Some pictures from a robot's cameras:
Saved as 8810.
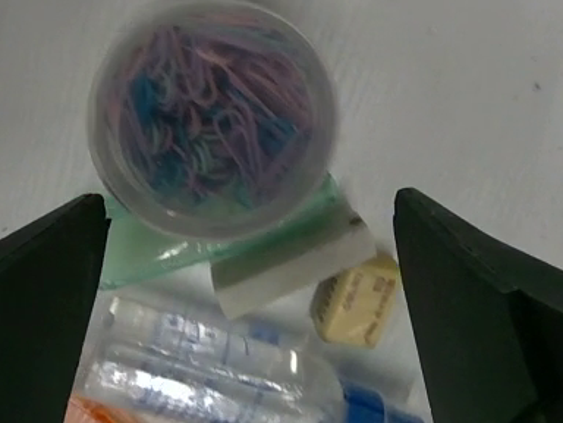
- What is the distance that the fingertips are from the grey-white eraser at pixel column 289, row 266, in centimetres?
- Roughly 4.7 centimetres.
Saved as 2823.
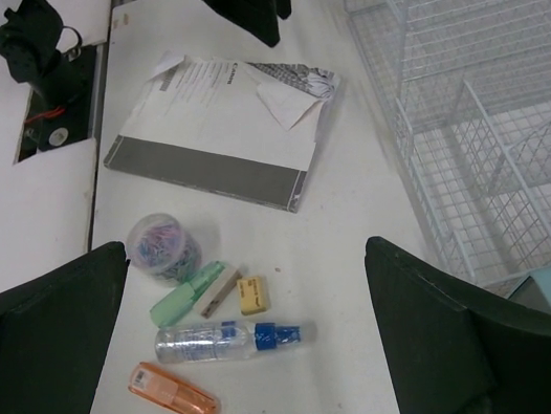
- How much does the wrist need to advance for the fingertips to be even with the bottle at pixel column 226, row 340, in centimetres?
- Still 5.1 centimetres.
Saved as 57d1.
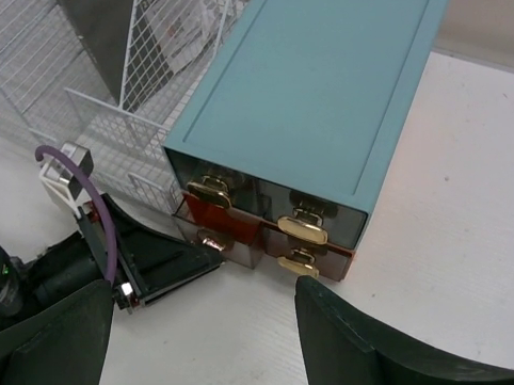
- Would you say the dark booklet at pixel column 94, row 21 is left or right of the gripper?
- Left.
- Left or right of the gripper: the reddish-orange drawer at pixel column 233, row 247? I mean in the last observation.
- My answer: right.
